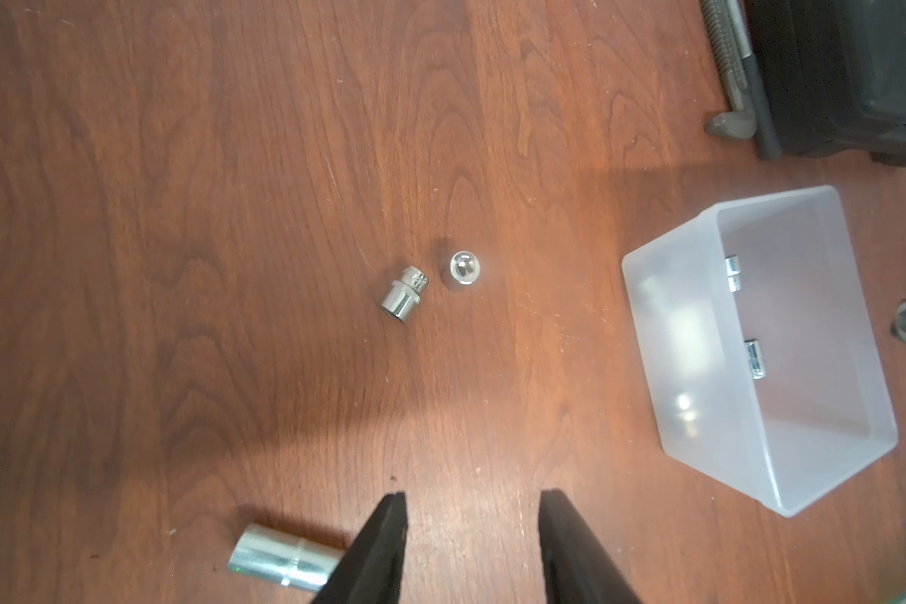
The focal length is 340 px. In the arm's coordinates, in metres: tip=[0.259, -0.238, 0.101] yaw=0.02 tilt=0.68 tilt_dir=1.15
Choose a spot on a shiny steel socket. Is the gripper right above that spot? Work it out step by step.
Shiny steel socket: at (400, 300)
Spot straight below the gripper: (421, 434)
Error right in the picture ≈ -0.014 m
Error up in the picture ≈ 0.064 m
Picture right, in the arm's axes = (cos(yaw), sin(yaw)) = (cos(0.02), sin(0.02)) = (1.000, 0.020)
Picture up, in the arm's axes = (-sin(yaw), cos(yaw)) = (-0.020, 1.000)
Move = error right × picture right + error up × picture up = -0.014 × (1.000, 0.020) + 0.064 × (-0.020, 1.000) = (-0.015, 0.064) m
Target = tip + move = (0.259, -0.238) + (-0.015, 0.064) = (0.244, -0.174) m
Distance to move = √((-0.015)² + 0.064²) = 0.066 m
Lined up (within 0.02 m)? 0.066 ≥ 0.02, so no
